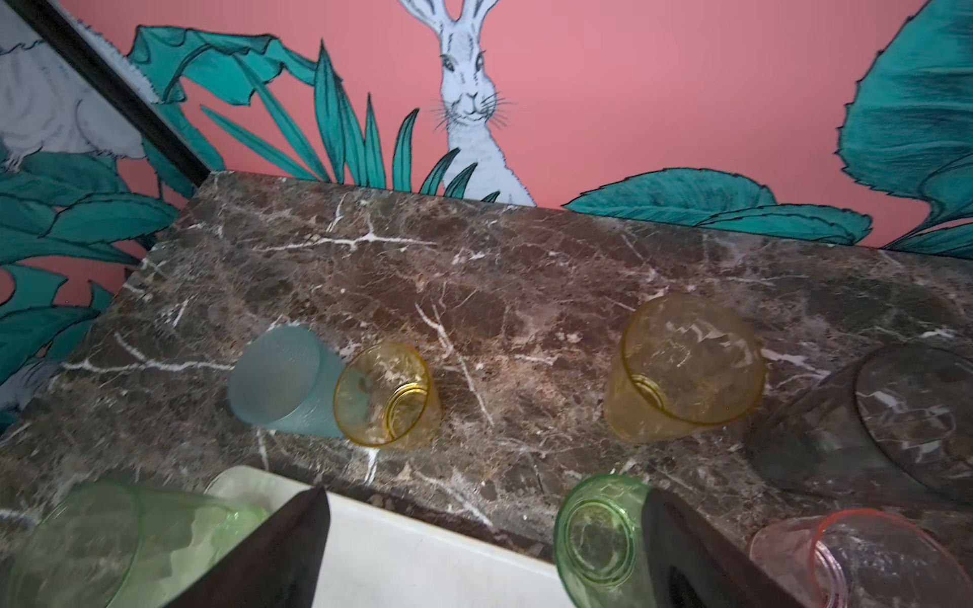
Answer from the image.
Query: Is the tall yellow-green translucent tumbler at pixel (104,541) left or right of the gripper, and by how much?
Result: left 0.237 m
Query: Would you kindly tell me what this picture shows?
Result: It shows a gripper's view of colourful translucent cups on a brown marble-patterned surface in front of a pink wall with a rabbit and leaf design.
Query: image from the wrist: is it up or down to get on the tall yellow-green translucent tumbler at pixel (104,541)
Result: down
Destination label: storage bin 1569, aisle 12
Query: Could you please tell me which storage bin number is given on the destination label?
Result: The storage bin number is 1569.
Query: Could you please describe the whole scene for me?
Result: Several translucent cups in blue, yellow, green, grey and pink are spread over a brown marble-patterned surface, with a white tray-like object at the bottom edge. Behind them is a pink wall decorated with teal leaves and a white rabbit. Two dark gripper fingers reach in from the bottom of the view.
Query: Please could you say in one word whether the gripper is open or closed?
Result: Open
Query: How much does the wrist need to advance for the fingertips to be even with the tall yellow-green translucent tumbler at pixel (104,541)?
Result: 0.073 m
